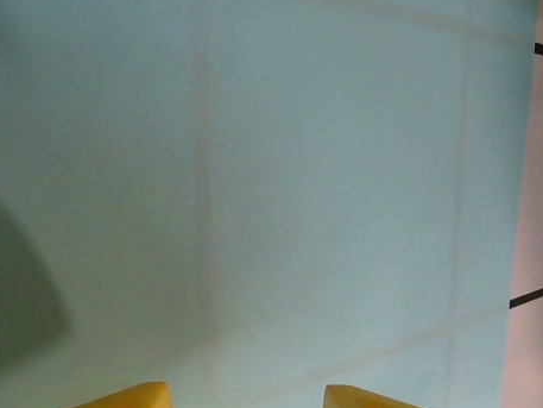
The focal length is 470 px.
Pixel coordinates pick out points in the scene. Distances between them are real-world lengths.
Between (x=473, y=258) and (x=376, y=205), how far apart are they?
6.0 cm

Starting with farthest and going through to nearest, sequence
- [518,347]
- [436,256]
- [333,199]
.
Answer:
[518,347]
[436,256]
[333,199]

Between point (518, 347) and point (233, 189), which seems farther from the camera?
point (518, 347)

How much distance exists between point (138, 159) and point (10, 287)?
0.034 metres

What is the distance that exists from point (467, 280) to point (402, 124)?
0.068m

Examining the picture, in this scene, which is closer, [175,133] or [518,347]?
[175,133]

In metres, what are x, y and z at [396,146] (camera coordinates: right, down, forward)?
(0.036, -0.017, 0.142)

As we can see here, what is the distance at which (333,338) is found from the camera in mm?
132

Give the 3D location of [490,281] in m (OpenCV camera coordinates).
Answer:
(0.084, 0.030, 0.184)

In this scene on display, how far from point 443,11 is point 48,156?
0.410 feet

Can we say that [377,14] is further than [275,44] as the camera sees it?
Yes

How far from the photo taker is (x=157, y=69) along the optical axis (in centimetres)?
9.4

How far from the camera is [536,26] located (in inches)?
7.35

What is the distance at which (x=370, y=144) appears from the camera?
13.5 centimetres

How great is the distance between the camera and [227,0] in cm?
10.3

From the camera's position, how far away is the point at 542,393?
22.5 cm

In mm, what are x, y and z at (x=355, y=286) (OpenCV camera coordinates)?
(24, 24, 136)

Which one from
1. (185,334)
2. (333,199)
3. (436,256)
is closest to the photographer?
(185,334)

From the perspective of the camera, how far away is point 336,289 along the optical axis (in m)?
0.132

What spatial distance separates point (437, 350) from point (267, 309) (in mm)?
81

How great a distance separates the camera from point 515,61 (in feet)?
0.589

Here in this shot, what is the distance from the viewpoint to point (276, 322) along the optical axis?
119 mm

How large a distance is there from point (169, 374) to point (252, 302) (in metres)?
0.026
